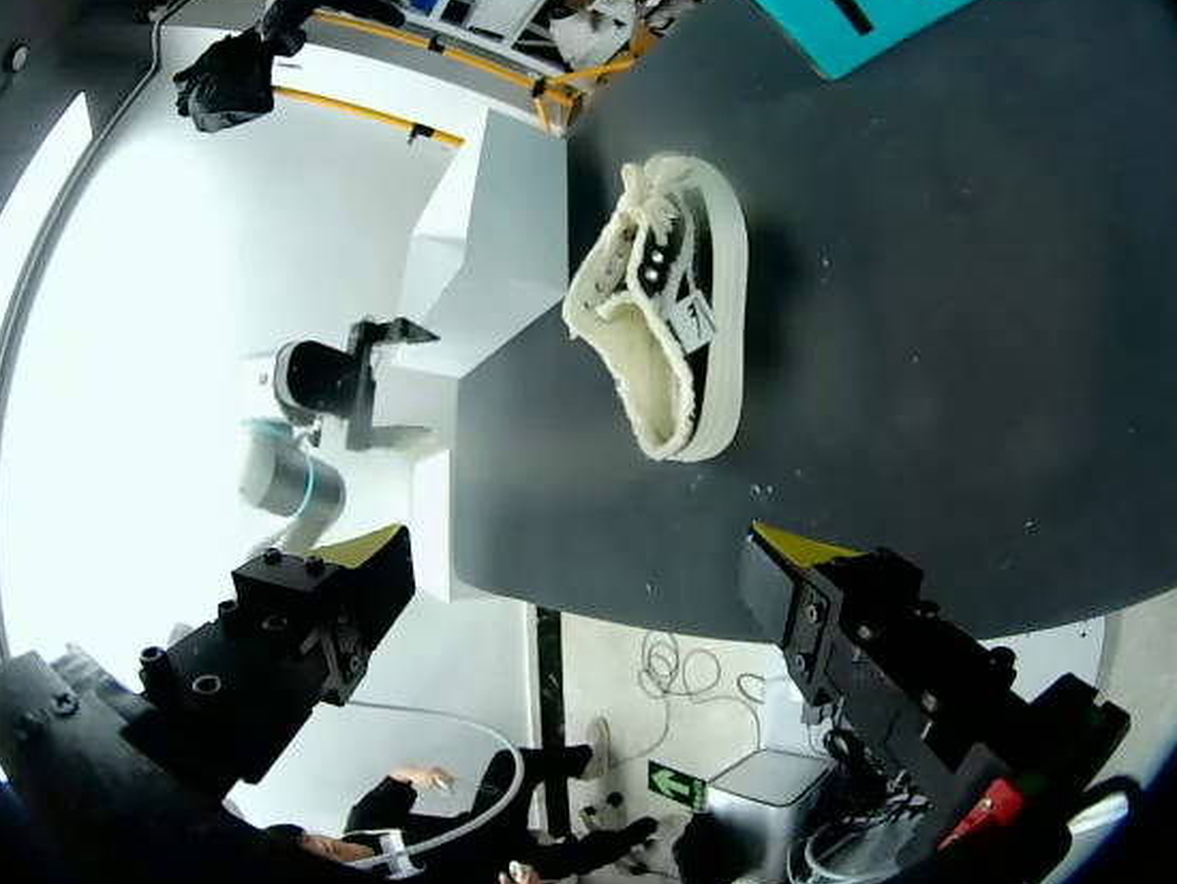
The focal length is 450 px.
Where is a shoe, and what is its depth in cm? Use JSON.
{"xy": [655, 294], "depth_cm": 29.2}
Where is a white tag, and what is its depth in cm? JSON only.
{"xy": [690, 317], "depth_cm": 30.0}
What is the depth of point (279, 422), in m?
0.459
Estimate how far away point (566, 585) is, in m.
0.456
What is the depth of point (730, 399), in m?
0.313
